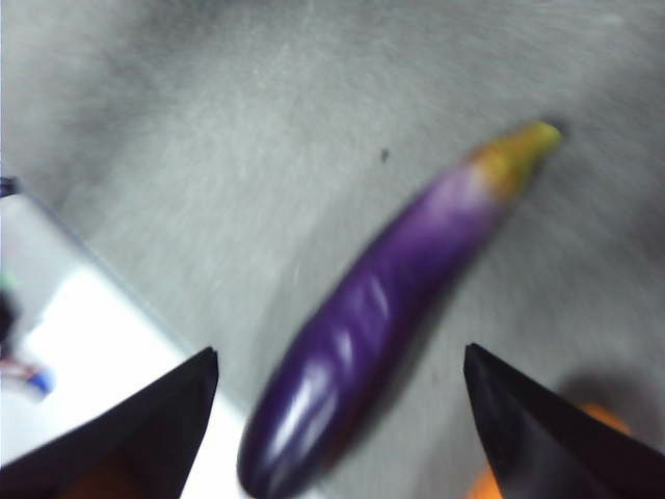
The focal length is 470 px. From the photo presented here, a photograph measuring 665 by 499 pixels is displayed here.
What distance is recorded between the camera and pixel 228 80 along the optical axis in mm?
244

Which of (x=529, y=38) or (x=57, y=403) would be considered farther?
(x=57, y=403)

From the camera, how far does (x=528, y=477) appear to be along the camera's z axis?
0.294 ft

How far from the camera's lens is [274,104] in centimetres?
23.4

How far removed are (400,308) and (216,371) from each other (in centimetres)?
9.7

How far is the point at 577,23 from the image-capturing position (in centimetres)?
18.4

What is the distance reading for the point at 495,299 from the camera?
0.652 feet

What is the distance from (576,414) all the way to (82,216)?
288 mm

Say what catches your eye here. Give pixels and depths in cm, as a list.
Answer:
- eggplant [390,313]: 20.0 cm

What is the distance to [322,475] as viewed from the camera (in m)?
0.23

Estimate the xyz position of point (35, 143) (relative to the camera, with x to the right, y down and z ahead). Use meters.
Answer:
(-0.194, -0.066, 0.299)

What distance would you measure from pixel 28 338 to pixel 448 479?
275mm

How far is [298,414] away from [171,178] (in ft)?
0.48

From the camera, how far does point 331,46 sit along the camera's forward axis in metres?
0.22

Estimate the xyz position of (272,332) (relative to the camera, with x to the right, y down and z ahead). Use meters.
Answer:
(-0.035, 0.043, 0.240)

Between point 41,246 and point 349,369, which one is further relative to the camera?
point 41,246

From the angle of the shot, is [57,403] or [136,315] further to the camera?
[57,403]

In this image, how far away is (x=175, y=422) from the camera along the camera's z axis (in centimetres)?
9.7
